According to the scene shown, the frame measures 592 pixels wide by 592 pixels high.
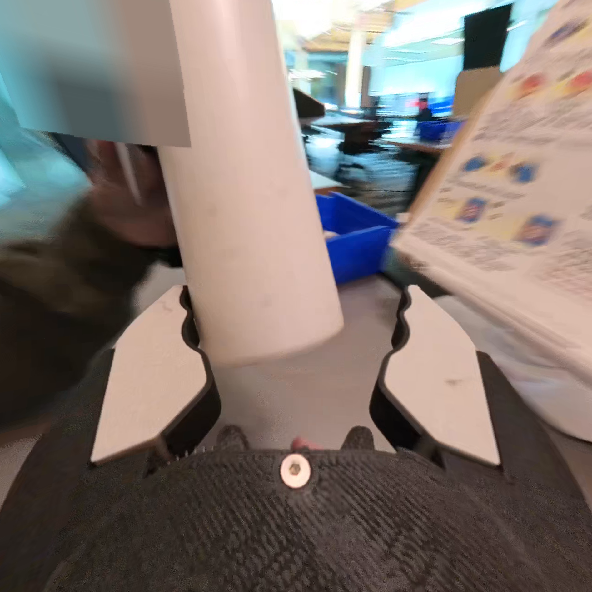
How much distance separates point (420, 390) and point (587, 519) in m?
0.034

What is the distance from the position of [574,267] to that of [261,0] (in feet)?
0.932

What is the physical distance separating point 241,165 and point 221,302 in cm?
5.2

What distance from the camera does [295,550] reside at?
0.133 ft

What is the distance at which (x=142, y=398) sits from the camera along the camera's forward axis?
0.067 m

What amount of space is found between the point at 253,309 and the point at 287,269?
20mm

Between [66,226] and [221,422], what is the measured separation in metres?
0.232

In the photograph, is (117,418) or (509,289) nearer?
(117,418)

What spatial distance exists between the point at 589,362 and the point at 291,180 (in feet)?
0.838

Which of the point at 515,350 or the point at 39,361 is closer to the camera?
the point at 39,361

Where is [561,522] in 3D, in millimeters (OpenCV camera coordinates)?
(49, 42, 47)

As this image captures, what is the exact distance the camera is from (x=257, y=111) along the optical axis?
0.310 ft

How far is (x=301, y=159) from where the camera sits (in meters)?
0.106

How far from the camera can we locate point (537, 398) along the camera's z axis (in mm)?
273

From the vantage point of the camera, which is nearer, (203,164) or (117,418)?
(117,418)

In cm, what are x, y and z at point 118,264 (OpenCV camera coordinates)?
(-16.5, -3.0, 23.4)

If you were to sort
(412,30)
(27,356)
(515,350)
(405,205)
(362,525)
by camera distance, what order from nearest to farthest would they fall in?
(362,525), (27,356), (515,350), (405,205), (412,30)

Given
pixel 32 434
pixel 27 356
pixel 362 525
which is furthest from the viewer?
pixel 32 434

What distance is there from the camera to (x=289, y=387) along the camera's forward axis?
29.9 cm

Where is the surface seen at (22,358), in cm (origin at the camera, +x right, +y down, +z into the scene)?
(-24.3, 5.5, 22.3)

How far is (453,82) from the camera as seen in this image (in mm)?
1489

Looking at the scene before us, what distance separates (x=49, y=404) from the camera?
11.02 inches

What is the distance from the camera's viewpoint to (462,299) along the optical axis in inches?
10.54
